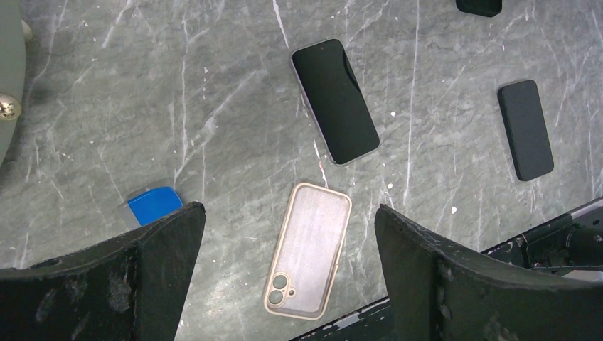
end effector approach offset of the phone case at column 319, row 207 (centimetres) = 12.0
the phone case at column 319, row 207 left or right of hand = right
